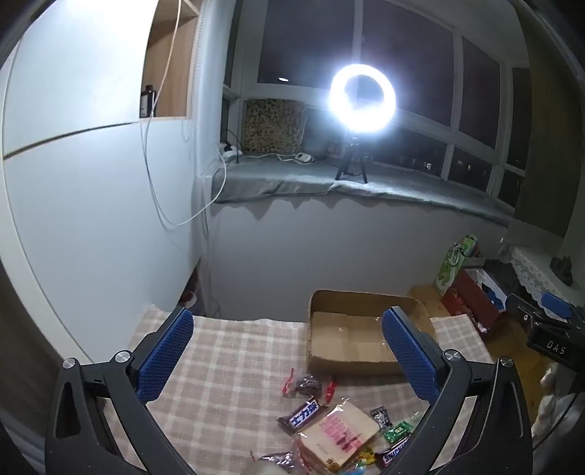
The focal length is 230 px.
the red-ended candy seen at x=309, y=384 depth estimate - 0.306 metres
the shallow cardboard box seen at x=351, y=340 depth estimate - 0.413 metres
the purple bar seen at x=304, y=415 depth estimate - 0.262 metres
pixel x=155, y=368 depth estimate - 0.066 metres
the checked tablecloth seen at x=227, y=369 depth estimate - 0.337 metres
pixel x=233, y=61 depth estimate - 1.002 metres
